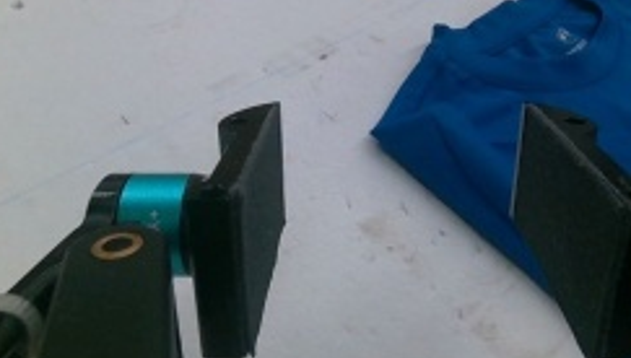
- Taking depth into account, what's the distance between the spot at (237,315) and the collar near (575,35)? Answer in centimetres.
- Approx. 27.5 centimetres.
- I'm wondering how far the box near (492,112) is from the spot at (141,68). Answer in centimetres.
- Can't see any box.
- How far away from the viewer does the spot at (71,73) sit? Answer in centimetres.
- Approx. 24.8 centimetres.
